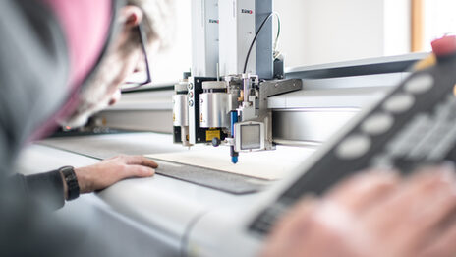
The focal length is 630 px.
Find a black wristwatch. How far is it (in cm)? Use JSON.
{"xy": [71, 182], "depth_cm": 120.7}
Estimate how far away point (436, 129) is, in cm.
84.3
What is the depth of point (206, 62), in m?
1.667
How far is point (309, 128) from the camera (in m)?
1.464
